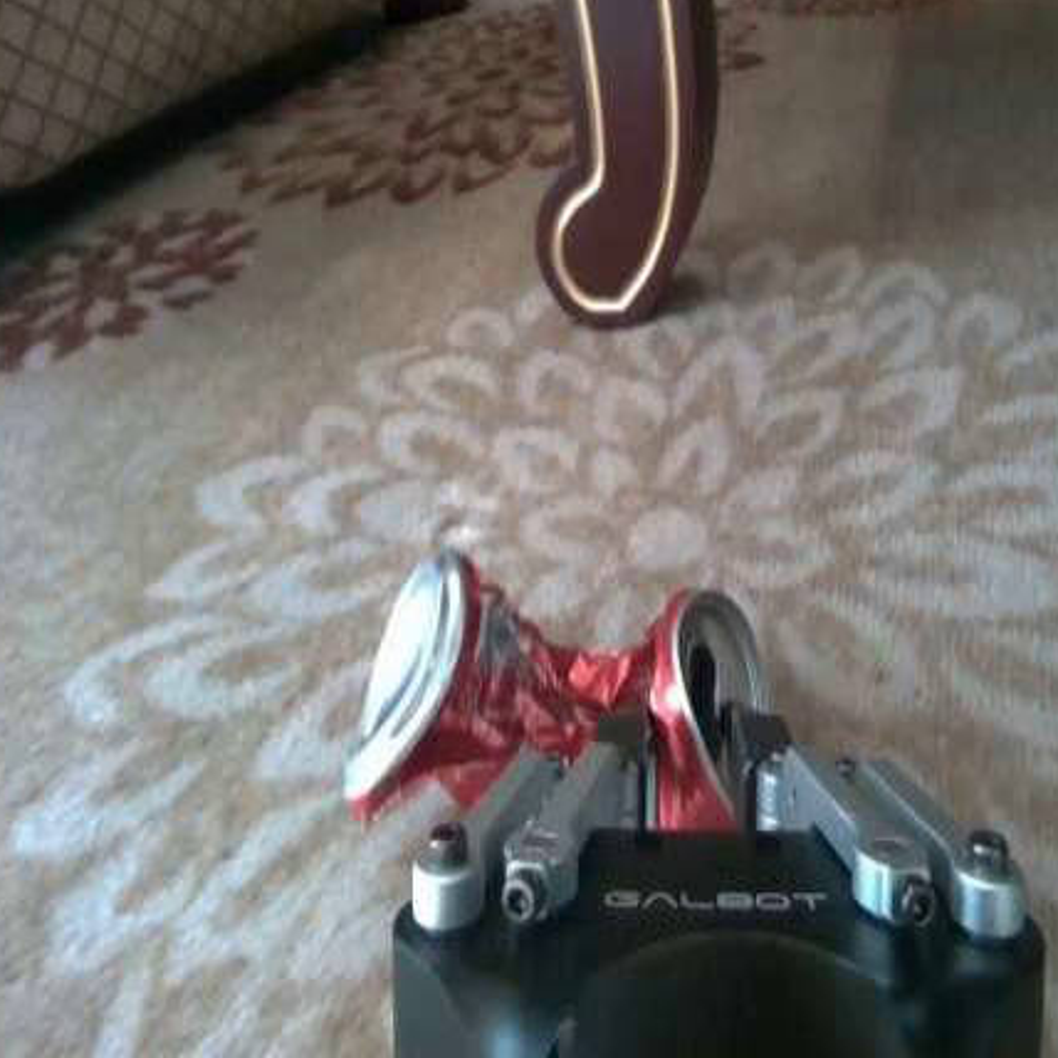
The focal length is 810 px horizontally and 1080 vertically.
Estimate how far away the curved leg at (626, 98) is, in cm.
40.2
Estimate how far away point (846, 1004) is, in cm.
11.3
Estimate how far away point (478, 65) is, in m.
0.87
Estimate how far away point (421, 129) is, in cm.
72.8
